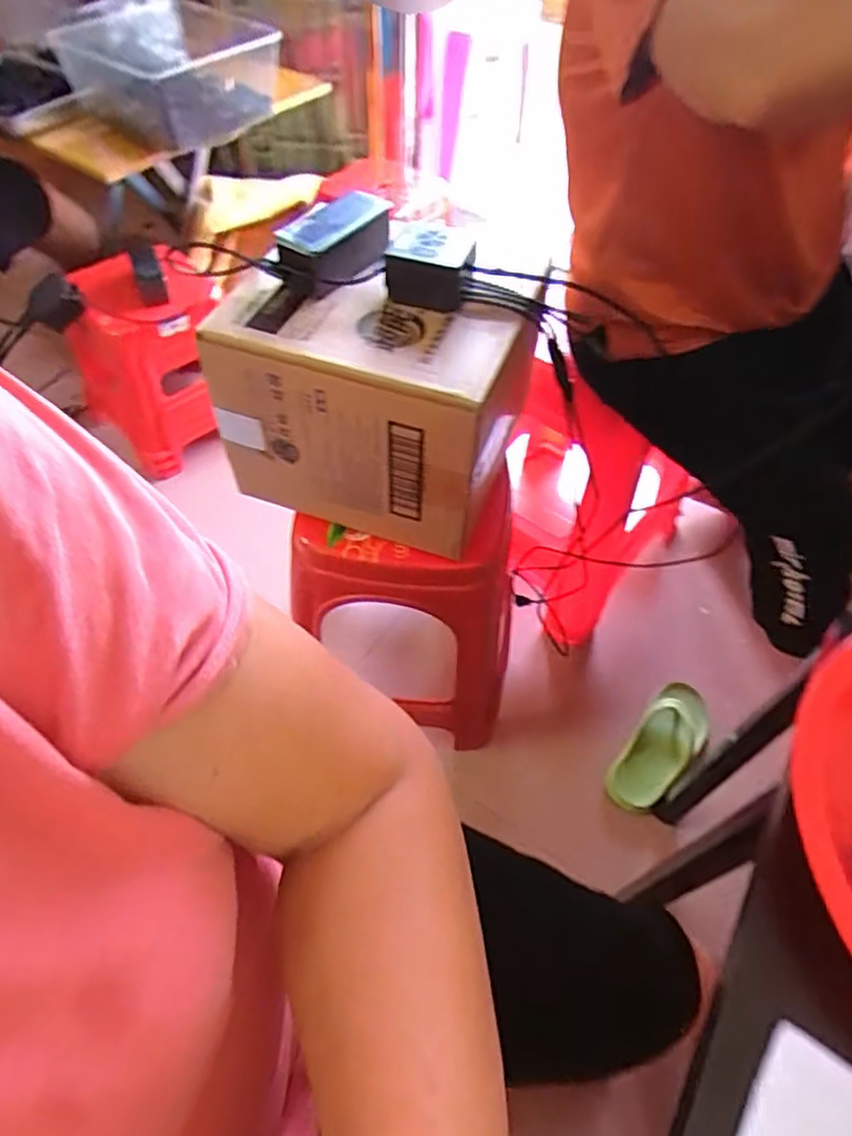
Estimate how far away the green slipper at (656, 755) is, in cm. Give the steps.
Opposite edges: (697, 692), (624, 810)
Actual size across the view ≈ 22.4 cm
Size in pixels = √((697 - 624)² + (810 - 692)²) = 139 px
Focal length ≈ 660 px
Distance from the camera = focal length × actual size / size in pixels = 660 × 22.4 / 139 = 106.4 cm
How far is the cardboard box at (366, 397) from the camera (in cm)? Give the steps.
Opposite edges: (198, 331), (514, 427)
Actual size across the view ≈ 35.6 cm
Size in pixels = √((514 - 198)² + (427 - 331)²) = 330 px
Distance from the camera = focal length × actual size / size in pixels = 660 × 35.6 / 330 = 71.2 cm
